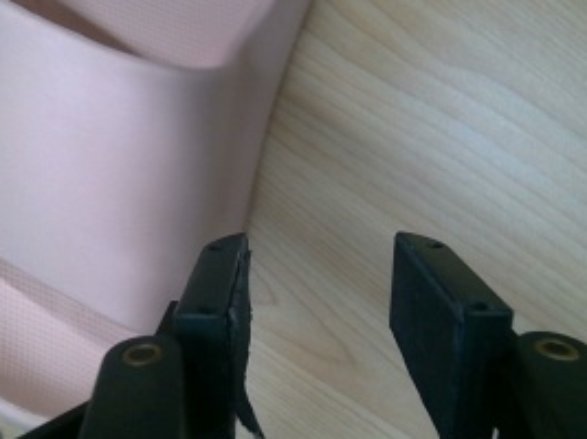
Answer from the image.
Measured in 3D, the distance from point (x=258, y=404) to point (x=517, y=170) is 14.3 centimeters.
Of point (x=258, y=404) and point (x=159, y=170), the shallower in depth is point (x=159, y=170).
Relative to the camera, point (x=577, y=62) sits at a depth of 20.1 centimeters.
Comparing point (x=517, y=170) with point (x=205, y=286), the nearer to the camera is point (x=205, y=286).
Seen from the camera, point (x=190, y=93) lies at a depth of 12.5 centimeters.
